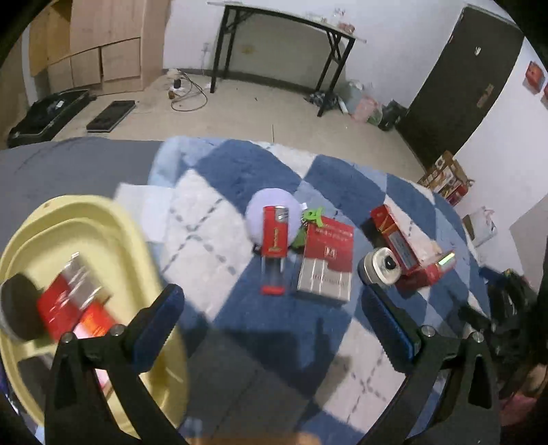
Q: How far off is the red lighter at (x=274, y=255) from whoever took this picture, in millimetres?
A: 188 millimetres
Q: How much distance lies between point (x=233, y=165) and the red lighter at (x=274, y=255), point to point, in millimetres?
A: 133 millimetres
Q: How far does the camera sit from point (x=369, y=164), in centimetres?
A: 131.7 centimetres
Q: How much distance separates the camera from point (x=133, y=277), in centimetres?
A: 15.1 centimetres
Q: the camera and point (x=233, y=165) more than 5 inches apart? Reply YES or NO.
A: YES
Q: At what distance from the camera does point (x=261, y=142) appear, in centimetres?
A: 29.8 centimetres
